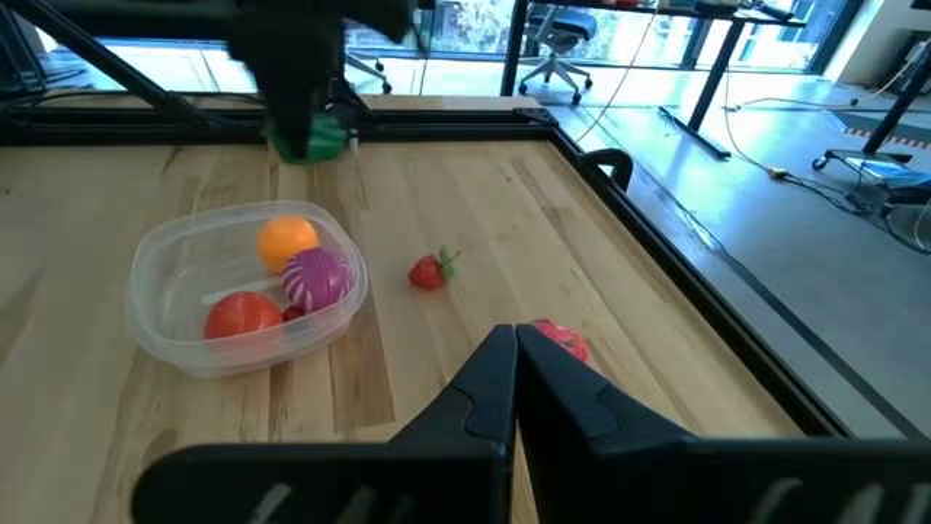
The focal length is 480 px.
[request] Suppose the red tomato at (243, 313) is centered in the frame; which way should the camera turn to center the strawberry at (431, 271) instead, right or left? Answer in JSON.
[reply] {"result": "right"}
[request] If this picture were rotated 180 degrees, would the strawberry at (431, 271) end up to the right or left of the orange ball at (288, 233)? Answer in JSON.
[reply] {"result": "left"}
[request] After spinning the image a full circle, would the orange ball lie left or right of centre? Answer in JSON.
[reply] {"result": "left"}
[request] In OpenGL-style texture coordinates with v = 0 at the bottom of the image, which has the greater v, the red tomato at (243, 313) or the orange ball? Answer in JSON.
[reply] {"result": "the orange ball"}
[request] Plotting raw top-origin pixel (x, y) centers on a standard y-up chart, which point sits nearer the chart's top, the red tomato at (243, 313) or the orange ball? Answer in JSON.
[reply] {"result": "the red tomato"}
